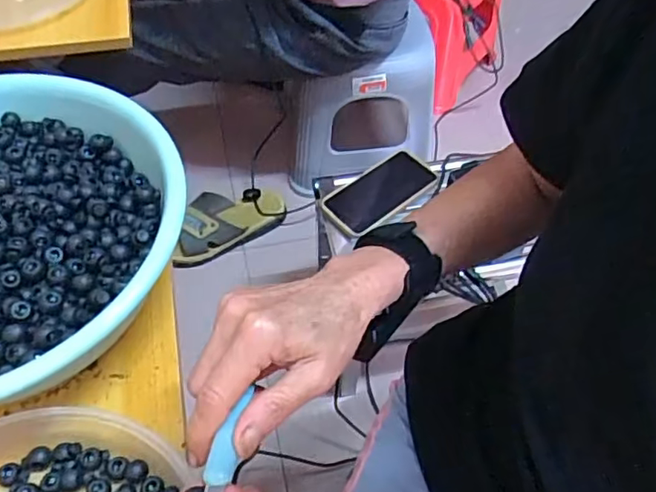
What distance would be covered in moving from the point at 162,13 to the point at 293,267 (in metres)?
0.502

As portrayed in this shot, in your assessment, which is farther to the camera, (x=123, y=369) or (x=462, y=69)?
(x=462, y=69)

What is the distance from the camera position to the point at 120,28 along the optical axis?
0.722 meters

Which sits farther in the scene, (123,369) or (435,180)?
(435,180)

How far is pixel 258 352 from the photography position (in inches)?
11.67

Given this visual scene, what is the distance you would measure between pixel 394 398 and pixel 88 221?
299mm

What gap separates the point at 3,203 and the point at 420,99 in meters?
0.794

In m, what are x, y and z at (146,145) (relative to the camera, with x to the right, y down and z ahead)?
(-0.156, -0.087, 0.506)

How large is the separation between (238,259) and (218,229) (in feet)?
0.228

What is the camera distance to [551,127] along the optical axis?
37.1 cm

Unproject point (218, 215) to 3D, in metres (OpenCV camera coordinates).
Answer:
(-0.208, -0.057, 1.118)

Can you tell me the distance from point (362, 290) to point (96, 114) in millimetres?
312

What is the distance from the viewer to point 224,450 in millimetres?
284

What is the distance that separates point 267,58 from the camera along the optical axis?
970 millimetres

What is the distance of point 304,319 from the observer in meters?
0.313

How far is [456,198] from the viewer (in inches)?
16.05

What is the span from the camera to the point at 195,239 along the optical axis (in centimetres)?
108.4

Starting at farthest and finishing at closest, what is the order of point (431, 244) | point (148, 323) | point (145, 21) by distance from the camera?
point (145, 21), point (148, 323), point (431, 244)

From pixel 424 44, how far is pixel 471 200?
711 millimetres

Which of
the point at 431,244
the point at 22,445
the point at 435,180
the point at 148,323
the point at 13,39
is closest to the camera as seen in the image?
the point at 431,244

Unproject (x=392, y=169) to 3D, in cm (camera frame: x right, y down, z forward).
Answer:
(9.2, -10.8, 81.9)

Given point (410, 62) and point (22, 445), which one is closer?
point (22, 445)

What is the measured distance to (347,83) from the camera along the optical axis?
101.4 cm
